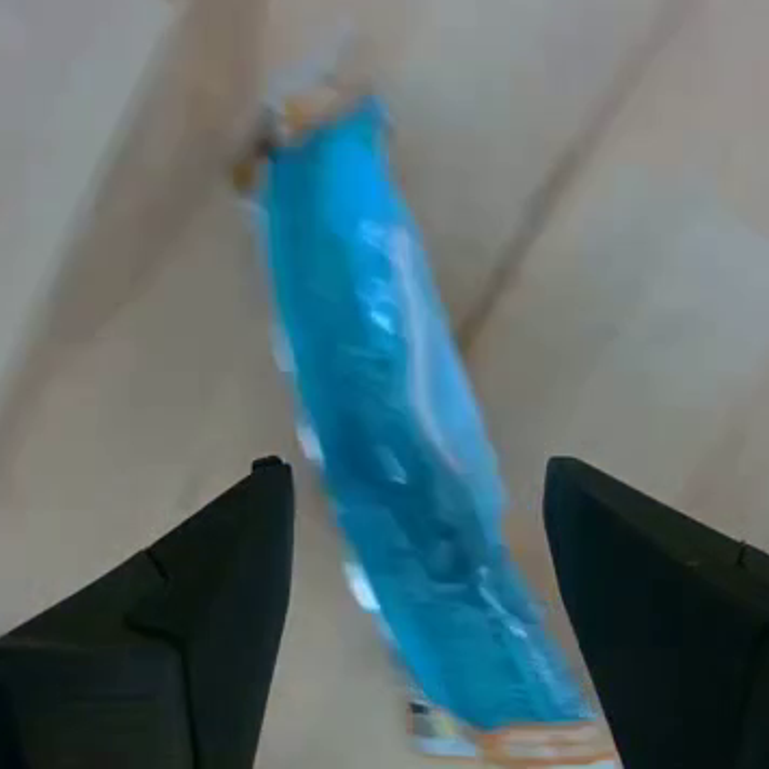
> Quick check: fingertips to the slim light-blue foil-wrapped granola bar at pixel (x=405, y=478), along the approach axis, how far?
1.3 centimeters
